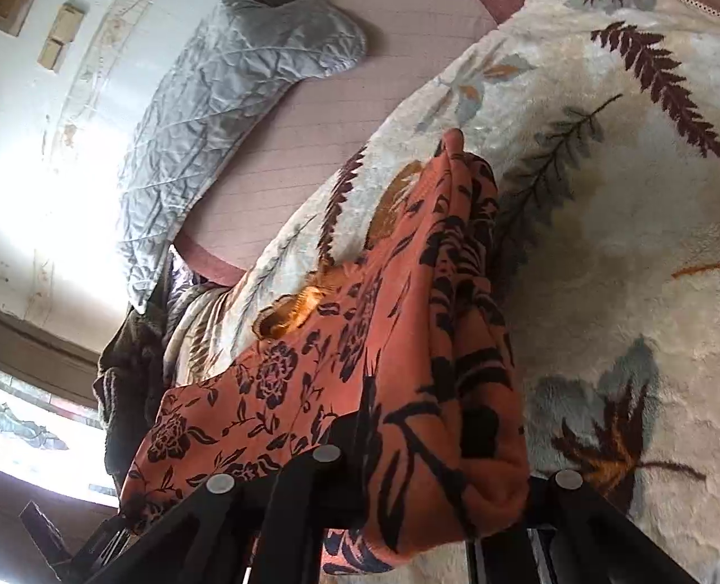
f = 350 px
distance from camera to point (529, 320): 17.8 centimeters
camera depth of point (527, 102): 24.6 centimeters
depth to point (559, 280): 17.3 centimeters
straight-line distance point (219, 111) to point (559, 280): 46.9 centimeters
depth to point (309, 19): 36.6 centimeters
